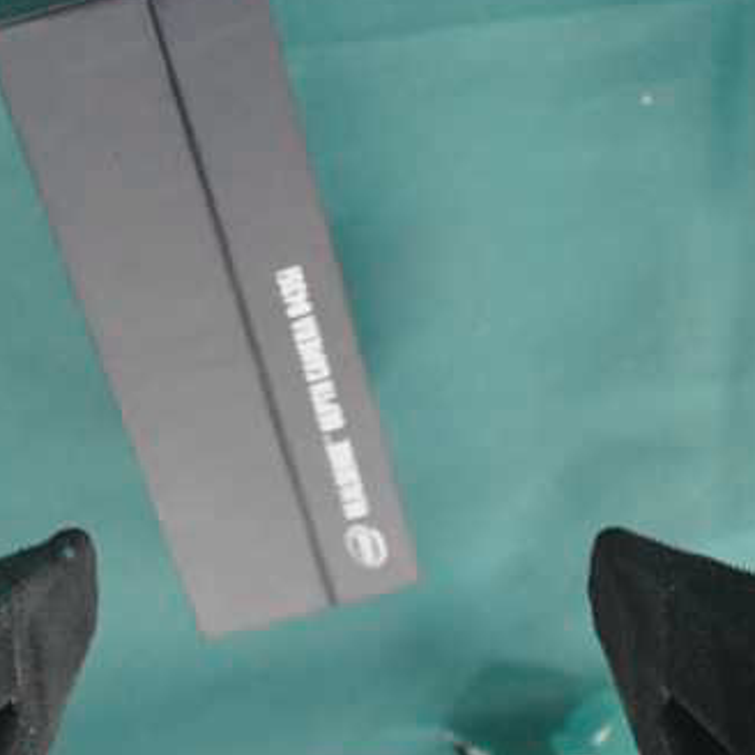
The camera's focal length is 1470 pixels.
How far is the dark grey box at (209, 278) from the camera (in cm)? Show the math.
Physical size: about 5.1 cm
Opposite edges: (84, 311), (333, 246)
Apparent size = sqrt((333 - 84)^2 + (311 - 246)^2) = 257 px
Depth = focal length * physical size / apparent size = 1470 * 5.1 / 257 = 29.2 cm
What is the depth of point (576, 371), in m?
0.425
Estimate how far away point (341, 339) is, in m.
0.297
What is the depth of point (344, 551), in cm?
32.2
